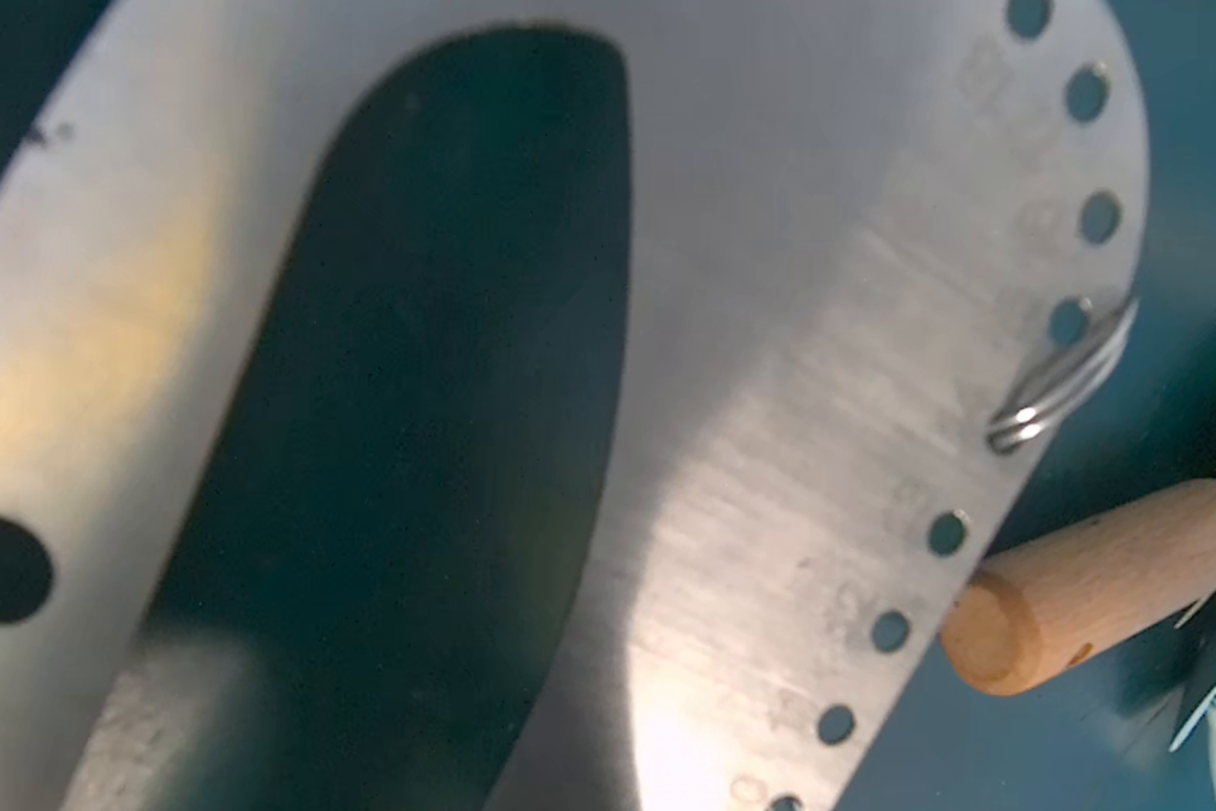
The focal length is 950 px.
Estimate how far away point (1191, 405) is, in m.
0.205
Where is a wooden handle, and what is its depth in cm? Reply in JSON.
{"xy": [1083, 586], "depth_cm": 16.7}
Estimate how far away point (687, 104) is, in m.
0.093
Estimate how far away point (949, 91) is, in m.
0.113
